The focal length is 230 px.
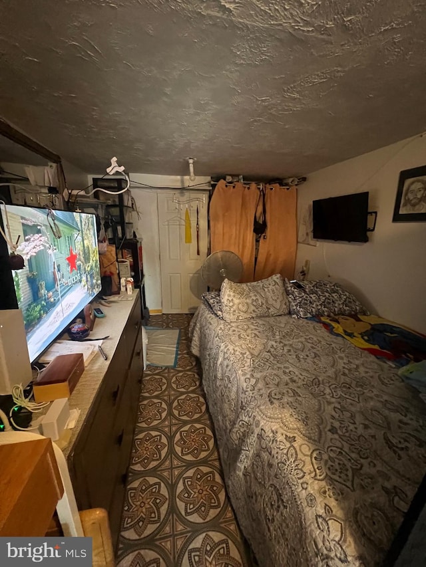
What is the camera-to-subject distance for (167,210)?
10.9 ft

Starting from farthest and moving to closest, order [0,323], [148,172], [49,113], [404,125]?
[148,172] > [404,125] > [49,113] > [0,323]

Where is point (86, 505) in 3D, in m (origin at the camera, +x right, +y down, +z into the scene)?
(-0.39, 0.69, 0.72)

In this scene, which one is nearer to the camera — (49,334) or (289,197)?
(49,334)

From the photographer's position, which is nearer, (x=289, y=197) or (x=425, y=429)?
(x=425, y=429)

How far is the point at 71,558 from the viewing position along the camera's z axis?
0.40m

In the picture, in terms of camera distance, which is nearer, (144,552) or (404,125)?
(144,552)

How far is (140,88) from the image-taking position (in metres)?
1.09

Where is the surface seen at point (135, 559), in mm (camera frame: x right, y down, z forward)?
(-345, 1228, 1021)

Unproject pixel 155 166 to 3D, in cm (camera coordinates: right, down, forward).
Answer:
(-66, -134, 263)

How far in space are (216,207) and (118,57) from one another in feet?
7.73

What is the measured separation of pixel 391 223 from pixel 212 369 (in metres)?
1.95

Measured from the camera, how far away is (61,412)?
0.65 m

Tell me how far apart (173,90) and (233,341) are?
1.49m

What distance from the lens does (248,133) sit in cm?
163

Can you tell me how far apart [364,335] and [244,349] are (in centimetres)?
95

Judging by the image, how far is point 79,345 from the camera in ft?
3.65

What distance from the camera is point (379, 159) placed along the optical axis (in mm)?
2031

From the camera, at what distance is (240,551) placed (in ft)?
3.43

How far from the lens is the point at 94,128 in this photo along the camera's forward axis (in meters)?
1.54

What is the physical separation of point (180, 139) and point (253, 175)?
157cm

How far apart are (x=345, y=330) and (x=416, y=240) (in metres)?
0.89

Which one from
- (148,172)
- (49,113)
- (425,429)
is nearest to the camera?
(425,429)
